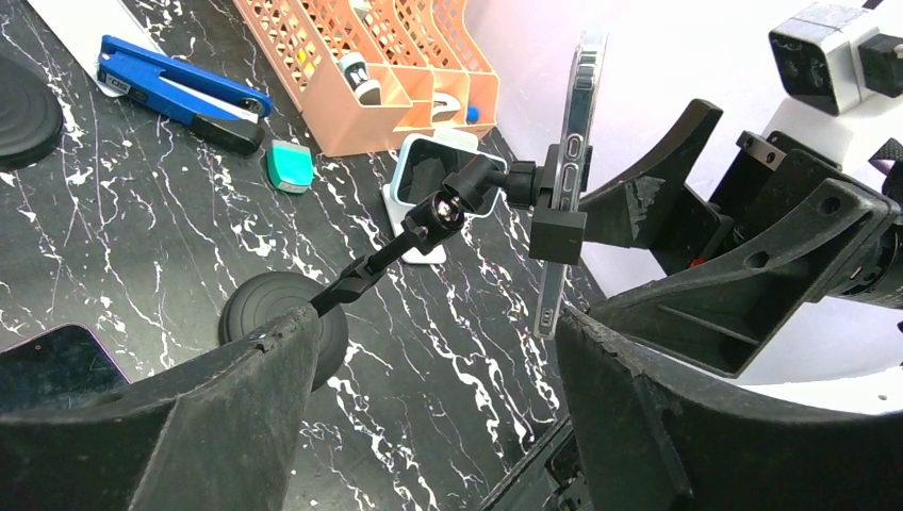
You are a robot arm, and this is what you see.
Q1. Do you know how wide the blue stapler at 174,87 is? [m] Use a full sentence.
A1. A gripper closing on the blue stapler at 174,87 needs an opening of about 0.055 m.

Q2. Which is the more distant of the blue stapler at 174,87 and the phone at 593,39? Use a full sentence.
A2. Of the two, the blue stapler at 174,87 and the phone at 593,39, the farther is the blue stapler.

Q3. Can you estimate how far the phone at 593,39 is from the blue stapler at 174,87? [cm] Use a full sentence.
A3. Going straight from the blue stapler at 174,87 to the phone at 593,39 covers 40.9 cm.

